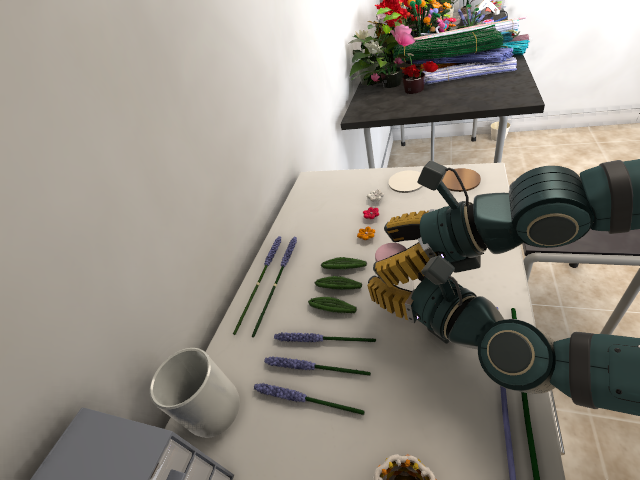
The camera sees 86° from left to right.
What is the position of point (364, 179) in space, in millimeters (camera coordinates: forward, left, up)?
(809, -105, 143)

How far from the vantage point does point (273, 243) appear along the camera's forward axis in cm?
69.0

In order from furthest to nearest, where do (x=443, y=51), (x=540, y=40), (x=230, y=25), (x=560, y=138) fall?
(x=560, y=138), (x=540, y=40), (x=443, y=51), (x=230, y=25)

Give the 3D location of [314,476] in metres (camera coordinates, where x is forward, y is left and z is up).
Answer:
(0.392, 0.006, -0.272)

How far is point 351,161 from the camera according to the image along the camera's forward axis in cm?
145.9

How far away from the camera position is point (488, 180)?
70.7 centimetres

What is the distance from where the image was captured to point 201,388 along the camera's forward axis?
393mm

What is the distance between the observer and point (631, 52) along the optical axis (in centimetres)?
183.1

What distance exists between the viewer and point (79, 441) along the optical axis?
325mm

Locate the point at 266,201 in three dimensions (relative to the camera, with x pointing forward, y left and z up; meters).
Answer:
(0.765, 0.120, 0.086)

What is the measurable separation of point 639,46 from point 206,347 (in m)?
2.549

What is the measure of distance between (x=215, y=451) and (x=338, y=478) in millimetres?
162

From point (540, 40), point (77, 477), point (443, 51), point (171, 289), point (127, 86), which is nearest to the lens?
point (77, 477)

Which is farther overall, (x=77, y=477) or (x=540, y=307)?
(x=540, y=307)

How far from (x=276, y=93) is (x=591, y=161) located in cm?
193.4

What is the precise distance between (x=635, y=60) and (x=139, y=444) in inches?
105.82

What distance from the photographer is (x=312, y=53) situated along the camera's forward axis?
1.004 meters

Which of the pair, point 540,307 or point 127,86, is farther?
point 540,307

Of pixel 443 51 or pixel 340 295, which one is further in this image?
pixel 443 51

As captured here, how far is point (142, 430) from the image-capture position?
31.9 centimetres

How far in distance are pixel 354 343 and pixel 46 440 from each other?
0.367 metres

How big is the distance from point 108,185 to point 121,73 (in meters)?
0.139

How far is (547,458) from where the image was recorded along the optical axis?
358 mm
